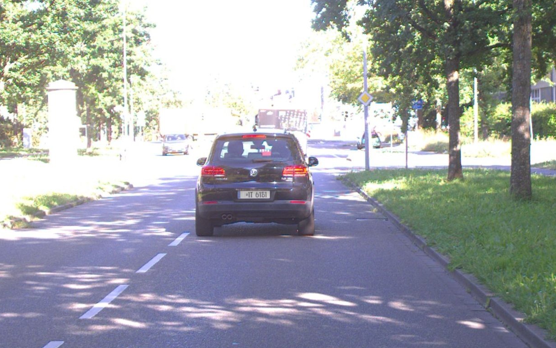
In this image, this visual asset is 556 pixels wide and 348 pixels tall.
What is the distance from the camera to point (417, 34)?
39102mm

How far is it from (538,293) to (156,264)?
6.62 m

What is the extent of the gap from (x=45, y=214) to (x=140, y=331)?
63.3 feet

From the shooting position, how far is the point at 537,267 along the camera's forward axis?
1529 centimetres

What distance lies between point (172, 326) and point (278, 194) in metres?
10.5

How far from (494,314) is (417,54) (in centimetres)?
2814

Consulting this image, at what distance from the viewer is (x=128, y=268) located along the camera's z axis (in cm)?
1806

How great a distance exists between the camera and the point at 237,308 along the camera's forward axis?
13.8 meters

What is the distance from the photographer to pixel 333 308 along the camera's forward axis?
1389 cm

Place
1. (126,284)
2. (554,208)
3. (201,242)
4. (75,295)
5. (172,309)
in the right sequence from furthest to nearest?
1. (554,208)
2. (201,242)
3. (126,284)
4. (75,295)
5. (172,309)

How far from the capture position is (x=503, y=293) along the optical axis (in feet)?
46.9

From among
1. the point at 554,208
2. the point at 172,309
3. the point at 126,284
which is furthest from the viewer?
the point at 554,208

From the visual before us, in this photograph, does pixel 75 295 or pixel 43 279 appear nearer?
pixel 75 295

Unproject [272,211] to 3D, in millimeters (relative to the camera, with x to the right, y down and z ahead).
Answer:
(-84, 553, 22961)

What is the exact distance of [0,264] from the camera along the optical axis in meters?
19.5

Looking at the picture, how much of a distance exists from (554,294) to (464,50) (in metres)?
28.1

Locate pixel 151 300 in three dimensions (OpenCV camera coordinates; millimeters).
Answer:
(-1194, 1175, 14681)

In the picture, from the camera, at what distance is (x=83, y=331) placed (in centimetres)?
1219

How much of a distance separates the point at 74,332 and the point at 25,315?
155 cm

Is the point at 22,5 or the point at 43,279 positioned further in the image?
the point at 22,5

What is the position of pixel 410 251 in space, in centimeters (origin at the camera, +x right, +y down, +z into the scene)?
(176, 102, 2069)

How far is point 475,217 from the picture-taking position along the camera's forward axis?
2430cm

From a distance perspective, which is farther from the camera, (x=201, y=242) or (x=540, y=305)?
(x=201, y=242)
